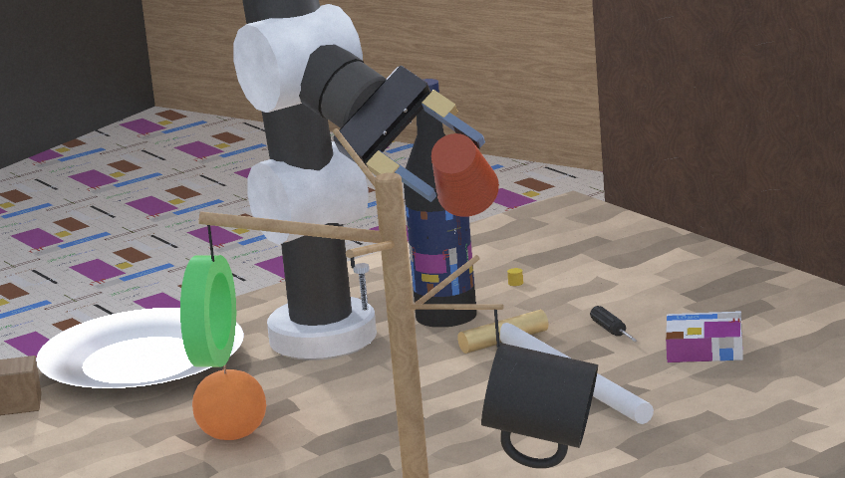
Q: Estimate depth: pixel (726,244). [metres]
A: 3.25 m
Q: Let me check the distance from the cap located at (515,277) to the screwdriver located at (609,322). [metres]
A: 0.21 m
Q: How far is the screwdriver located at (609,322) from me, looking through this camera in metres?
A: 2.88 m
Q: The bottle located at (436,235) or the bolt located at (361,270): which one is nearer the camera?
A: the bolt
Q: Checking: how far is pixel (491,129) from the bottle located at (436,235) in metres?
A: 3.26 m
